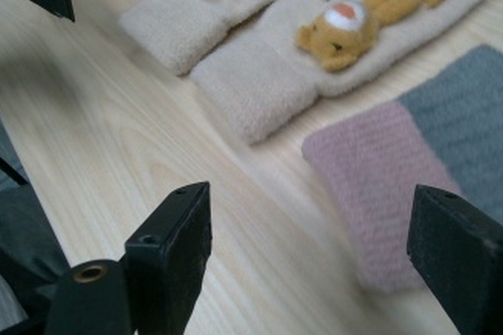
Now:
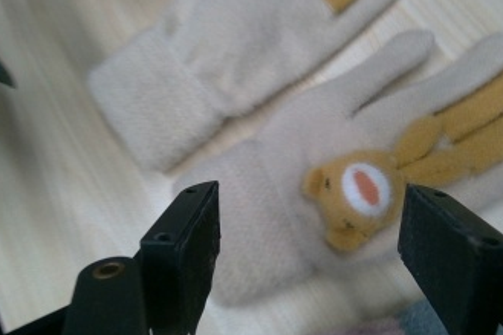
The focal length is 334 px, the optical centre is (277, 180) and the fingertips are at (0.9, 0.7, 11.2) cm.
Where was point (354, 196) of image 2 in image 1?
[334, 18]
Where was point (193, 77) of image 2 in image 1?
[200, 1]
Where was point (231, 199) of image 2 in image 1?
[240, 63]
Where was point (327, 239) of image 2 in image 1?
[323, 67]
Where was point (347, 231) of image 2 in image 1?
[337, 54]
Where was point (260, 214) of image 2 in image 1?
[265, 65]
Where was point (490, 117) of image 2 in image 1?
out of view
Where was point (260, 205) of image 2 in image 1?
[264, 61]
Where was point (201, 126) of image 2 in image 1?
[210, 28]
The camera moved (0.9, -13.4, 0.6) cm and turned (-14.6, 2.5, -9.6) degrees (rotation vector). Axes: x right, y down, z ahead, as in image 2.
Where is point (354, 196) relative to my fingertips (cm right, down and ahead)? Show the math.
Match in image 1: (334, 18)
Lens distortion: small
Without the rotation = (334, 18) rotated by (14.6, -2.5, 9.6) degrees = (366, -89)
Disparity in y = -89 - 196 = -285 px
Pixels from centre = -89 - 180 = -269 px
Depth = (focal length · move down - pixels from centre · move ahead) / disparity = (334 · (-13.4) - (-269) · 0.6) / (-285) = (-4475.6 - (-161.4)) / (-285) = -4314.2 / (-285) = 15.1 cm
Right of the camera = (x - centre x) · depth / focal length = (354 - 277) · 15.1 / 334 = 3.5 cm
Down from the camera = (y - centre y) · depth / focal length = (196 - 180) · 15.1 / 334 = 0.7 cm
From the fingertips = (right, down, depth) - fingertips = (3.5, 0.7, 15.1) - (0.9, 0.7, 11.2) = (2.6, 0.0, 3.9) cm
Between the fingers? no
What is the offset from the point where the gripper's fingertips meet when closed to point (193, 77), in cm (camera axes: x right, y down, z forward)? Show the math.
Match in image 1: (200, 1)
Lens distortion: small
Without the rotation = (200, 1) rotated by (14.6, -2.5, 9.6) degrees = (213, -147)
Disparity in y = -147 - 77 = -224 px
Pixels from centre = -147 - 180 = -327 px
Depth = (focal length · move down - pixels from centre · move ahead) / disparity = (334 · (-13.4) - (-327) · 0.6) / (-224) = (-4475.6 - (-196.2)) / (-224) = -4279.4 / (-224) = 19.1 cm
Right of the camera = (x - centre x) · depth / focal length = (193 - 277) · 19.1 / 334 = -4.8 cm
Down from the camera = (y - centre y) · depth / focal length = (77 - 180) · 19.1 / 334 = -5.9 cm
From the fingertips = (right, down, depth) - fingertips = (-4.8, -5.9, 19.1) - (0.9, 0.7, 11.2) = (-5.7, -6.6, 7.9) cm
Between the fingers? no
